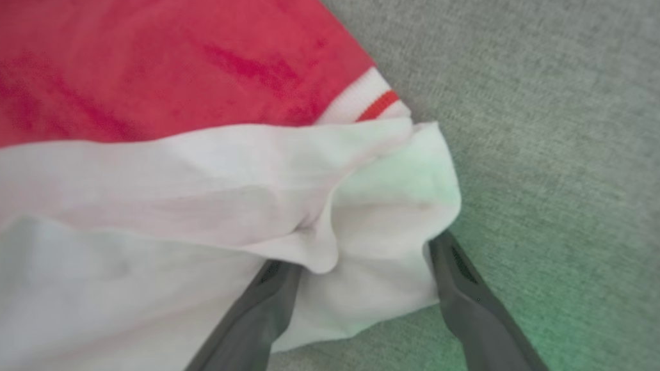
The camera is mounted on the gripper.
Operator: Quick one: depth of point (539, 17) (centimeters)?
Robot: 8.4cm
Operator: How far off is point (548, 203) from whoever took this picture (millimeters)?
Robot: 84mm
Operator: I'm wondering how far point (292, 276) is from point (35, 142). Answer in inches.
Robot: 3.7in
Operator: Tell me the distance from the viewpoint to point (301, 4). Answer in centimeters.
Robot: 9.1cm
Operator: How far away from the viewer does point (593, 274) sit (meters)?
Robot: 0.082m
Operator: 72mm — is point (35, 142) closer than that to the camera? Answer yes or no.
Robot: no
